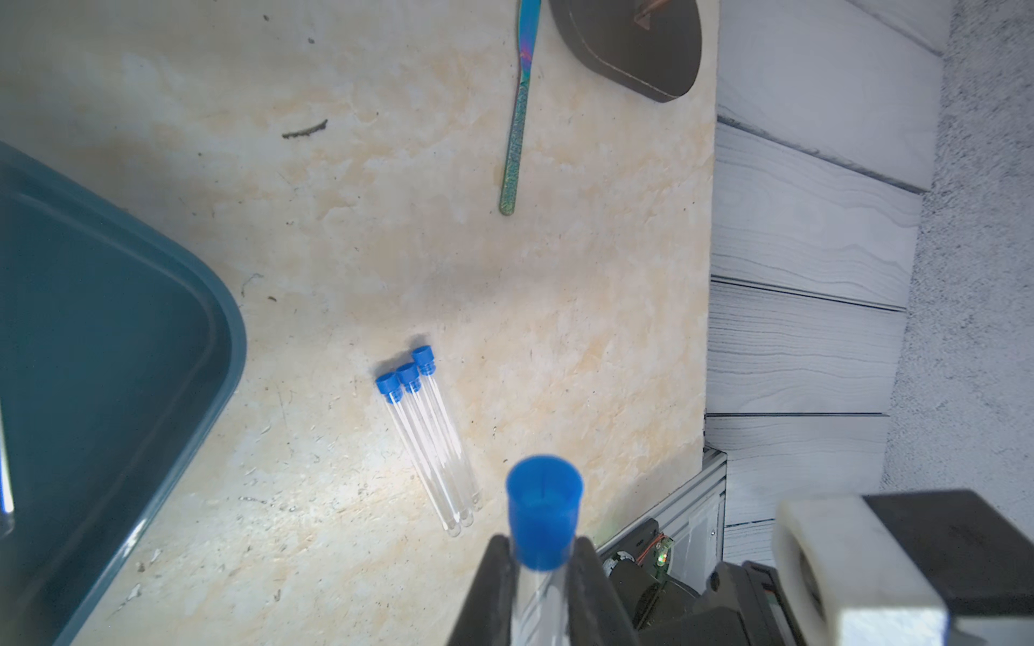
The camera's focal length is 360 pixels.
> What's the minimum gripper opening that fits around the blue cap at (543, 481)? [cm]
1.4
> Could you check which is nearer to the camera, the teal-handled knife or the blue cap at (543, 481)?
blue cap
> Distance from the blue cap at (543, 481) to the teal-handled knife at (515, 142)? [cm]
31.2
